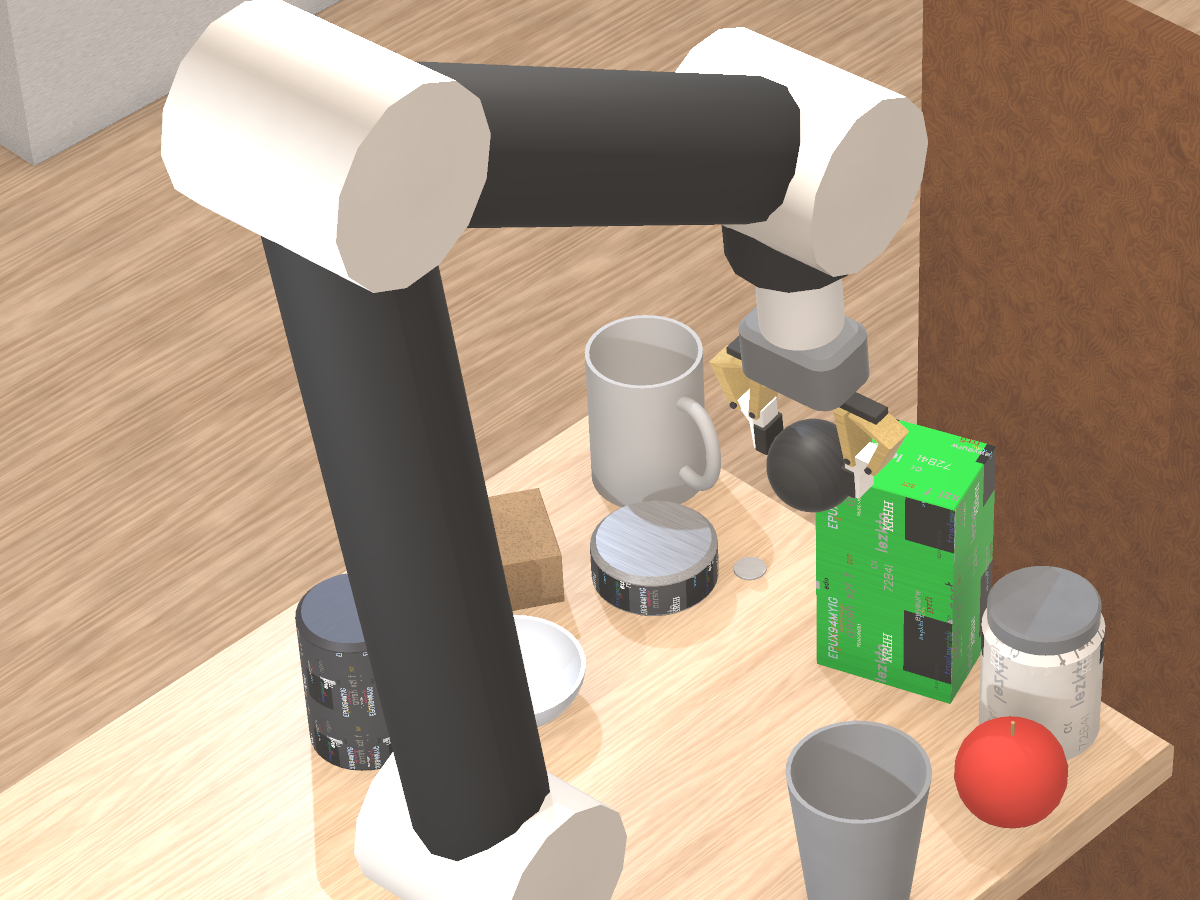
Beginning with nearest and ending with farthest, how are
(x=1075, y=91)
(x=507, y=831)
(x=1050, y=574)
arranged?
(x=507, y=831) → (x=1050, y=574) → (x=1075, y=91)

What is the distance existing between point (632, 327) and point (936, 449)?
297mm

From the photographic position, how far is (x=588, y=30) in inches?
173.13

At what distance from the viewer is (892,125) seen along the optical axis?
6.880ft

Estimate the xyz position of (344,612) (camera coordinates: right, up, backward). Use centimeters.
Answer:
(-15.9, -10.1, -237.8)

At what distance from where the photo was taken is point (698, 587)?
252.0cm

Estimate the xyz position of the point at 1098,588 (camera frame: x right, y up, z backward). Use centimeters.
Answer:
(38.7, -10.7, -296.1)

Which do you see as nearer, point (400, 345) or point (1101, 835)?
point (400, 345)

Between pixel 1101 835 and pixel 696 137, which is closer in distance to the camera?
pixel 696 137

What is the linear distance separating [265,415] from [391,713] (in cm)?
183.1

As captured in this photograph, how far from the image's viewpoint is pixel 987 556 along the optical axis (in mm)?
2439

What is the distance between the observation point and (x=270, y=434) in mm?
3855

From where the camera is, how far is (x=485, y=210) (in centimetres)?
187.5

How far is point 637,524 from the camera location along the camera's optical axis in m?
2.546

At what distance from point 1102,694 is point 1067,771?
686mm

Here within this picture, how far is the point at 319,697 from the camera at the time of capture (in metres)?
2.393

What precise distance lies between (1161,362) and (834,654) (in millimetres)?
444
